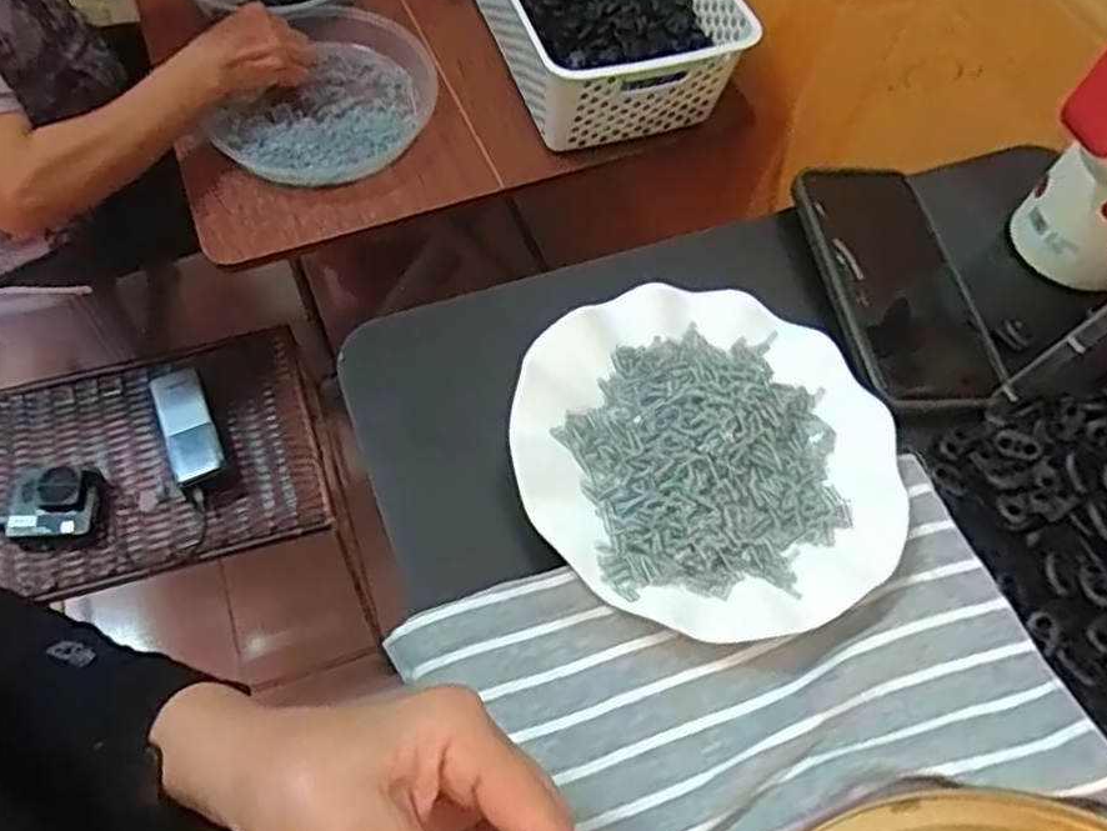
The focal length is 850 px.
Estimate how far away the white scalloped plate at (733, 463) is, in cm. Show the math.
Edge pixels: (512, 468), (900, 468)
Physical size ≈ 19.4 cm
Apparent size = 900 - 512 = 388 px
Depth = focal length * physical size / apparent size = 850 * 19.4 / 388 = 42.5 cm
